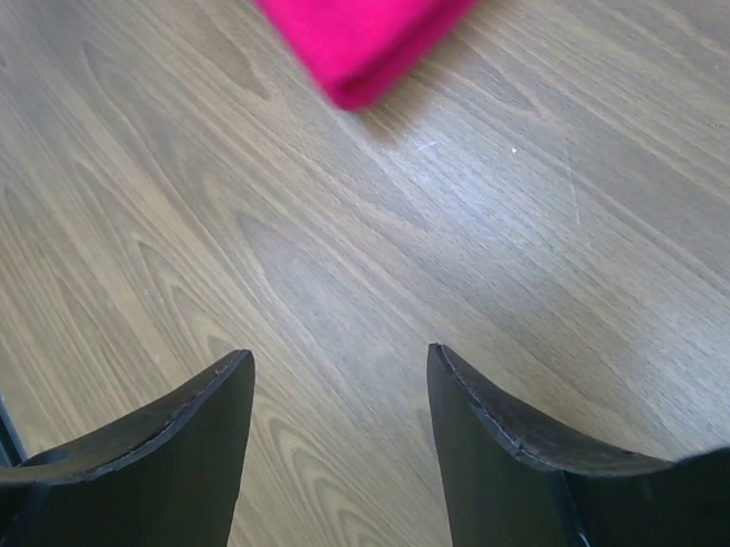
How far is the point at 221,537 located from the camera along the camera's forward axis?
11.1cm

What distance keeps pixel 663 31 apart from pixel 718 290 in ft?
0.37

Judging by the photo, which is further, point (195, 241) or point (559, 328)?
point (195, 241)

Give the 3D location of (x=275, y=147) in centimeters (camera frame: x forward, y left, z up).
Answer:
(30.2, 5.2, 7.4)

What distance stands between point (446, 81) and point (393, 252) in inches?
3.53

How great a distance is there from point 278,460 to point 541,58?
24.2 cm

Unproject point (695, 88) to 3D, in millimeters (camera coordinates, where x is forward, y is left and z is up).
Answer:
(212, -135, 76)

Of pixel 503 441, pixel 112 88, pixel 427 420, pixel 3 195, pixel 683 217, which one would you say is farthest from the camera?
pixel 3 195

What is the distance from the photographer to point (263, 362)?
0.29 m

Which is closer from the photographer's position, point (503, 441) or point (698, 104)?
point (503, 441)

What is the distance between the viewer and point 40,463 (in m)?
0.07

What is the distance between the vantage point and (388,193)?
26.7 cm

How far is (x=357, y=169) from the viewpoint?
0.906 feet

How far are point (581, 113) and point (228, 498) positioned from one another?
0.21 metres

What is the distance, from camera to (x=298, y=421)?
0.895 ft

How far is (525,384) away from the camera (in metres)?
0.23

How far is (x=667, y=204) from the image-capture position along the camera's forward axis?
0.21 metres

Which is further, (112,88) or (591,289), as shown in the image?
(112,88)

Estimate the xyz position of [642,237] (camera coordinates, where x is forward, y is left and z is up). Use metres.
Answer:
(0.214, -0.115, 0.015)

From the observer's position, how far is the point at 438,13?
10.01 inches

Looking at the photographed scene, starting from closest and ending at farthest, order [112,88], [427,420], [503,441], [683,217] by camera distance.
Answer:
[503,441] < [683,217] < [427,420] < [112,88]

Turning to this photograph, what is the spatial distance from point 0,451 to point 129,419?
390 mm

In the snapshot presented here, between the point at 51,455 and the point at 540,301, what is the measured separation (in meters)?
0.20
